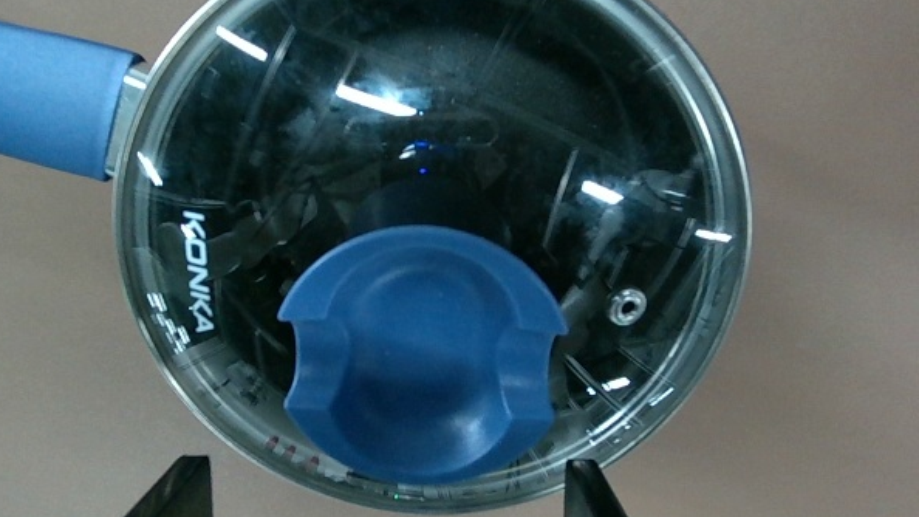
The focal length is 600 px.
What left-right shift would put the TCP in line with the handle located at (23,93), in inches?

left by 3.8 inches

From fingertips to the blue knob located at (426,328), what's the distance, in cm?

6.1 centimeters

